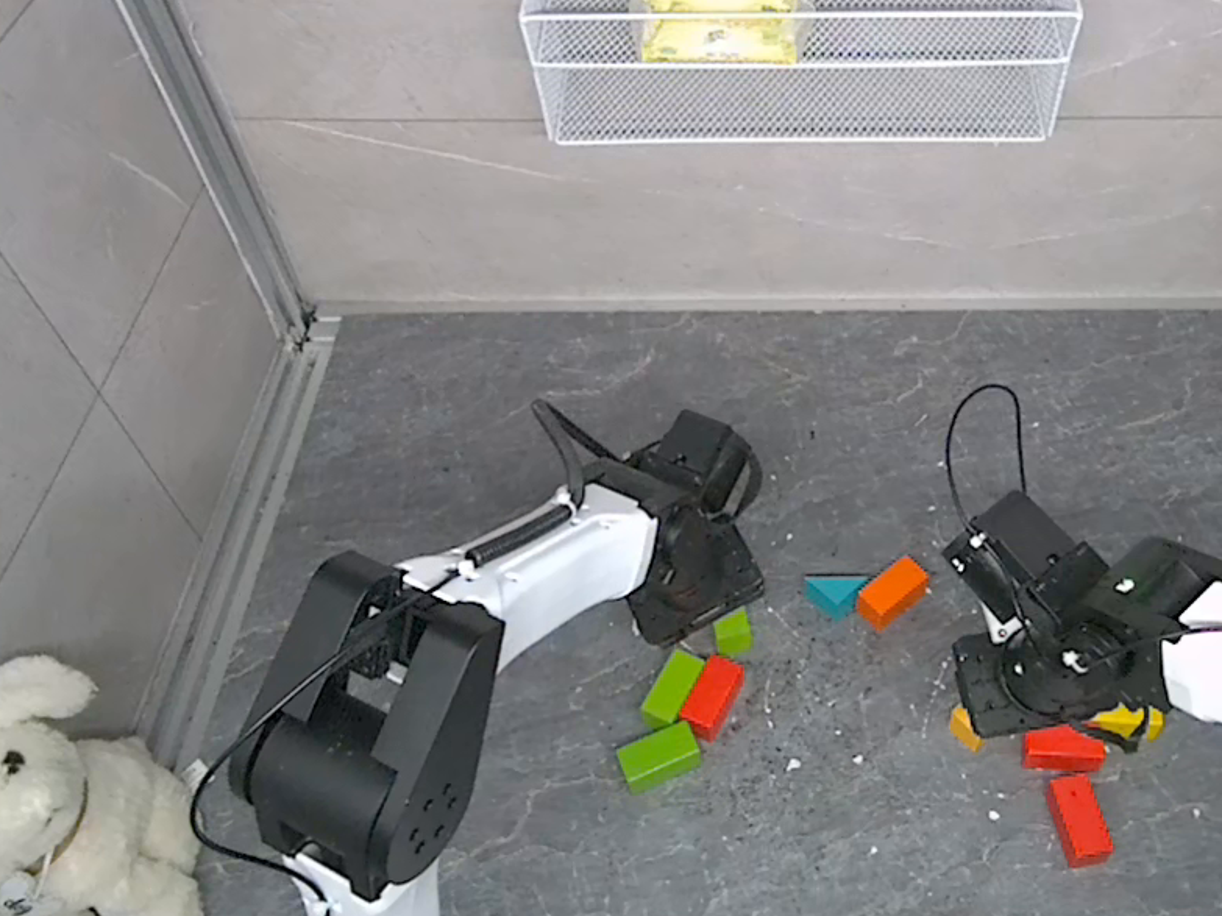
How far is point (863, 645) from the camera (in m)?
0.980
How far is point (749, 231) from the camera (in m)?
1.196
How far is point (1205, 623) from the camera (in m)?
0.570
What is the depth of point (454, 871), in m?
0.861
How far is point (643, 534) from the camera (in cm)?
67.4
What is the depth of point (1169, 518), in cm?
106.3
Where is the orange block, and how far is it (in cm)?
(896, 590), 98.1 cm
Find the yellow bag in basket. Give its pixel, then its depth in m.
(701, 8), 0.892 m
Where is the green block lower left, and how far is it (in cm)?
(646, 762), 88.7 cm
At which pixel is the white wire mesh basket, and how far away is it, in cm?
(895, 50), 90.1 cm
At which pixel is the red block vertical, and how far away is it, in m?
(1082, 827), 0.869 m
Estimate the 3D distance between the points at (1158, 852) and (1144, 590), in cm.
37.7
